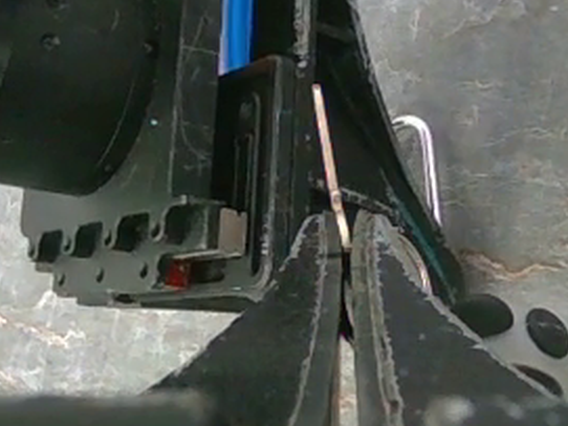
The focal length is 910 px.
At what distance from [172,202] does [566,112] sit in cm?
12.9

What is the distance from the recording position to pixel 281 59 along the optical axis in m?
0.195

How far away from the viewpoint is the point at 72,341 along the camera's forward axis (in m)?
0.403

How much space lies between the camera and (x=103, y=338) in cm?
38.6

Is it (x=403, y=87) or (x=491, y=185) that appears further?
(x=403, y=87)

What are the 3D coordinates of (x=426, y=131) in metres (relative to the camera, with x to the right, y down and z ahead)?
(0.047, -0.027, 0.291)

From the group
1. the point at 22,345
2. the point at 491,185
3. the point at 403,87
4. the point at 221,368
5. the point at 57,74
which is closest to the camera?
the point at 221,368

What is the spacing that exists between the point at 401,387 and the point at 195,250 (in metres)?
0.108

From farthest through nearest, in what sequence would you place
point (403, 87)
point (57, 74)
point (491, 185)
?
point (403, 87) > point (491, 185) > point (57, 74)

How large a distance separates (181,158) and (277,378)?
0.109m

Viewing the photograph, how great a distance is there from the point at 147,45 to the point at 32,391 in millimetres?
257

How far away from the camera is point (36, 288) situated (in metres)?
0.438

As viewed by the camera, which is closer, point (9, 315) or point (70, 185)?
point (70, 185)

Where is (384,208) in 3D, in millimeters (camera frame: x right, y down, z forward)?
(27, -1, 236)

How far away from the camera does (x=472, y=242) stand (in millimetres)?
266

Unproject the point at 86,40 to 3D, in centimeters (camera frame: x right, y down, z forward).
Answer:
(-4.0, -3.6, 18.7)

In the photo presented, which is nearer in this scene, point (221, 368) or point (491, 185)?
point (221, 368)

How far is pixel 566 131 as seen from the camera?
254 millimetres

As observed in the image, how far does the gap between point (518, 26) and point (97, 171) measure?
0.479ft

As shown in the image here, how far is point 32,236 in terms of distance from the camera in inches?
9.08

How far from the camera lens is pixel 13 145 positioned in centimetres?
18.9

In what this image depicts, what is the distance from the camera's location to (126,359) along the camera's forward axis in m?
0.372
